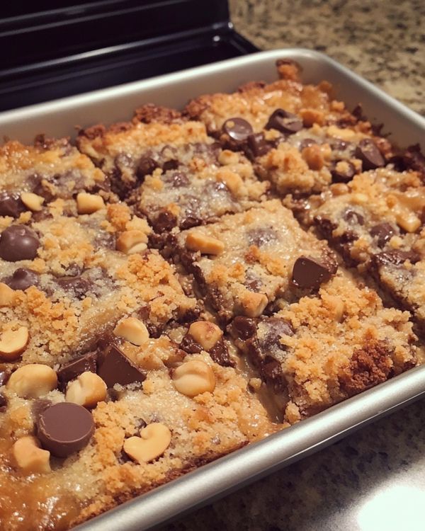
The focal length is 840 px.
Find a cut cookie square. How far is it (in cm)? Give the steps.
Pixel: (292, 132)
Edges: (190, 101), (387, 159)
Size in pixels = √((387 − 190)² + (159 − 101)²) = 205 px
Physical size ≈ 5.8 cm
Distance = focal length × physical size / size in pixels = 840 × 5.8 / 205 = 23.8 cm
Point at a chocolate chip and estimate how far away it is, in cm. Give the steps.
Pixel: (64, 428)
Edges: (39, 439), (92, 417)
Size in pixels = √((92 − 39)² + (439 − 417)²) = 57 px
Physical size ≈ 1.1 cm
Distance = focal length × physical size / size in pixels = 840 × 1.1 / 57 = 16.2 cm
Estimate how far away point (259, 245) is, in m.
0.205
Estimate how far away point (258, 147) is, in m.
0.231
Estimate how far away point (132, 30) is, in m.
0.261
